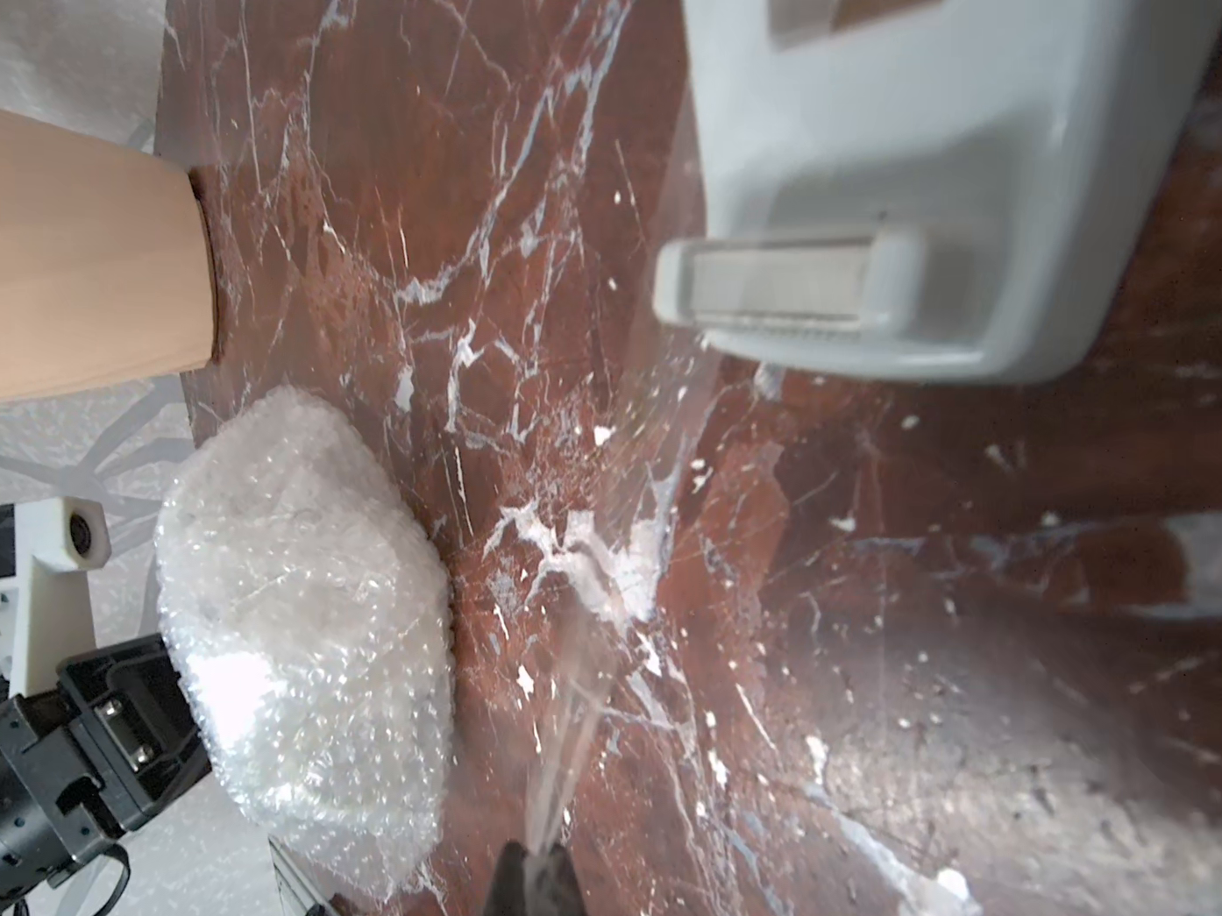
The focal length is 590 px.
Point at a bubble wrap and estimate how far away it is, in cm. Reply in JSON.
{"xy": [305, 582], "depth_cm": 19.2}
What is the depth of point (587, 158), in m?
0.15
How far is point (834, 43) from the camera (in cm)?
7.5
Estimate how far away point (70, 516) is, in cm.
26.5
